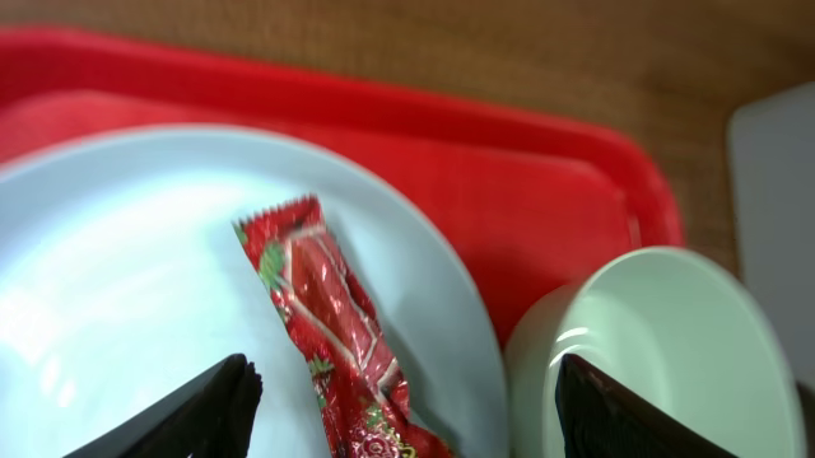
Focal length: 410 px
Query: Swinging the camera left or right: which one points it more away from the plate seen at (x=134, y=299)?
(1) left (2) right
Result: 2
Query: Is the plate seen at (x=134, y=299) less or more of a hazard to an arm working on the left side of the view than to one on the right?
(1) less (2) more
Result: 2
